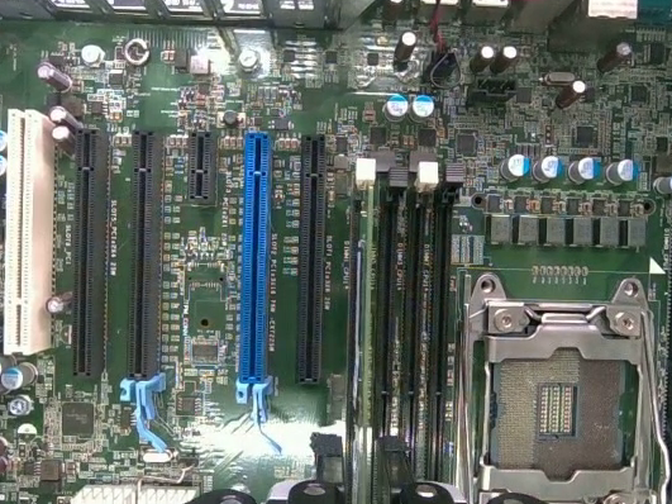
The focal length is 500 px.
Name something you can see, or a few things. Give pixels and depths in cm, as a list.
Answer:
- motherboard (210, 334): 18.8 cm
- processor socket (560, 400): 18.8 cm

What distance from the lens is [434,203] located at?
0.185 m

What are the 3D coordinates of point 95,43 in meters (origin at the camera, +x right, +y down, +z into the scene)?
(-0.091, -0.078, 0.188)

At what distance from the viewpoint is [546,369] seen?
188mm

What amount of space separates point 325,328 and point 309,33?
11.2 centimetres

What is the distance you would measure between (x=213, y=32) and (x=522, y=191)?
0.132 metres

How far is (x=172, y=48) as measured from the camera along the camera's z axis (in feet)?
0.620

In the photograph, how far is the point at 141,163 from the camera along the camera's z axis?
179 millimetres

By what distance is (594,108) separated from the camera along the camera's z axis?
193 millimetres

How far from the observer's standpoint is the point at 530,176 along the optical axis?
7.54 inches

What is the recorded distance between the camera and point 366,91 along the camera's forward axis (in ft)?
0.625

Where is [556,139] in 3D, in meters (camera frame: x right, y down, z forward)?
(0.085, -0.043, 0.192)

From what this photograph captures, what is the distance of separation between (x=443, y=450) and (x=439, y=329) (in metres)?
0.046

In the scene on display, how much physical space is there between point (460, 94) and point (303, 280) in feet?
0.304

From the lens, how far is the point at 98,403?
0.187 meters

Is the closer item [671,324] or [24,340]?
[24,340]
